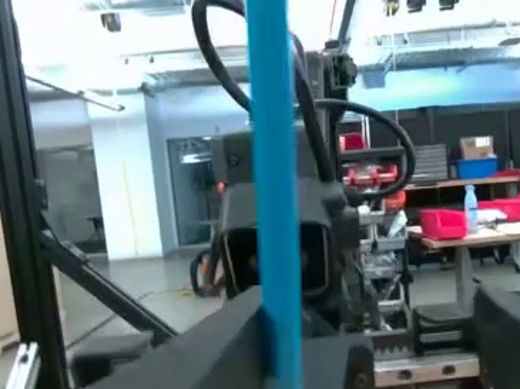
how much to nudge the hand left or right for the blue stick located at column 272, row 262
a) left 0.021m
b) right 0.021m
Answer:
a)
What's the camera depth reading for the blue stick located at column 272, row 262?
a) 0.160m
b) 0.087m
c) 0.047m
d) 0.025m
Answer:
b)
